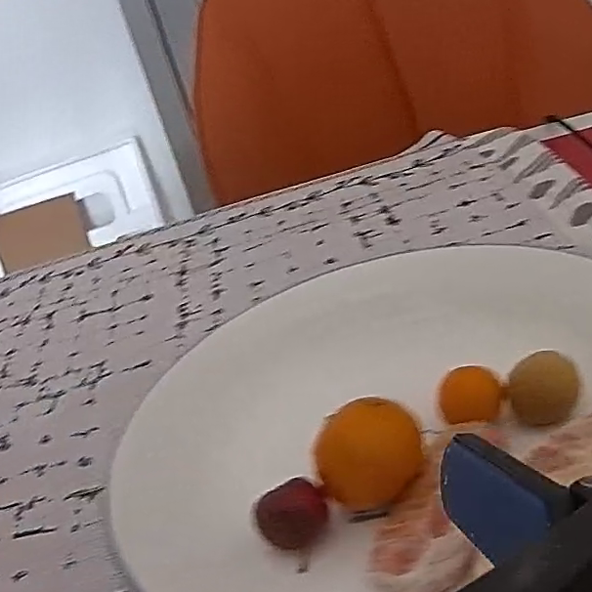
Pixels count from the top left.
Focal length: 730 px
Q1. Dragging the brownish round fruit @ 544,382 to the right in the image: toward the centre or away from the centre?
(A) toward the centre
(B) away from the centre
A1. B

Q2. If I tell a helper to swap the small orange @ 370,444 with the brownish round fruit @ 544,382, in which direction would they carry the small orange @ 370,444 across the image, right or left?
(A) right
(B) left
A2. A

